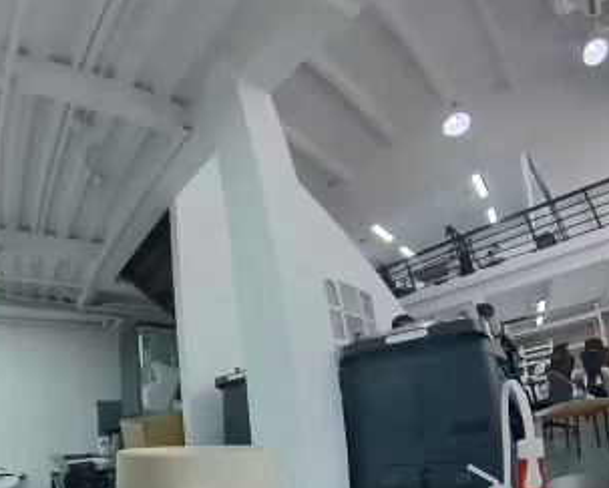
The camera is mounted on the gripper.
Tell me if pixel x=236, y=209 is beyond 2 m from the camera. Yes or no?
No
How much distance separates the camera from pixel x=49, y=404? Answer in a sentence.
It's roughly 2.42 m from the lens.
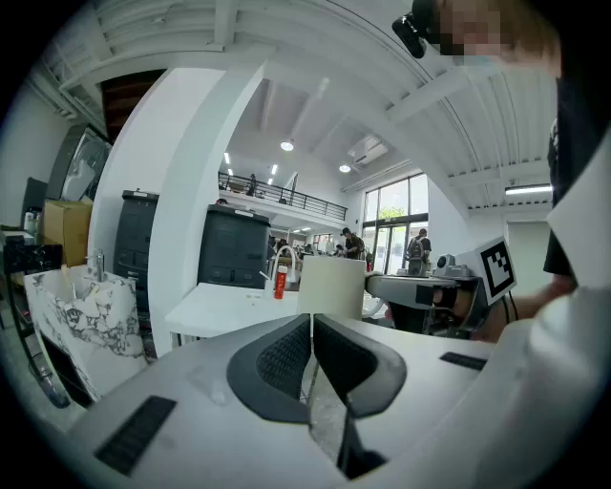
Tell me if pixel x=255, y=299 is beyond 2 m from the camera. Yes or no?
No
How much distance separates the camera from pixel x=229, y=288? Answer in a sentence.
It's roughly 0.81 m from the lens.
